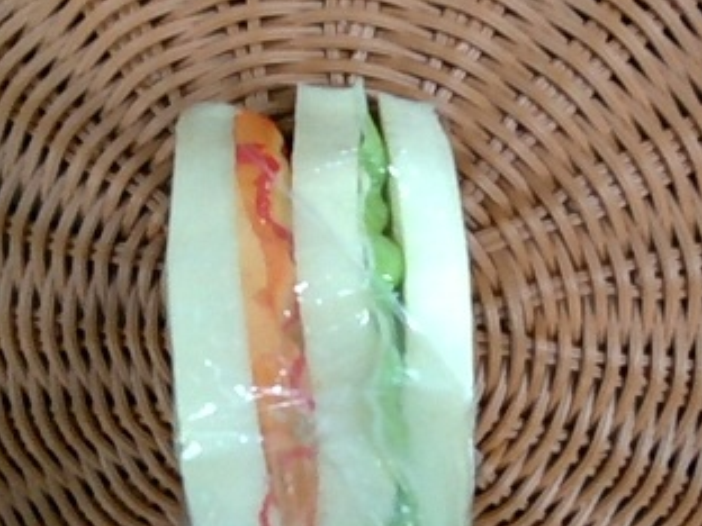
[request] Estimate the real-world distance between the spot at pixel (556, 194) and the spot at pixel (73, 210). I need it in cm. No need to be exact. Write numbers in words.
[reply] ten centimetres
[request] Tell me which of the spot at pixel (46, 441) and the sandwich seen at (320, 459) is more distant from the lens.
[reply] the spot at pixel (46, 441)
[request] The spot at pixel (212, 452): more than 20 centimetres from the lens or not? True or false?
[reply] false
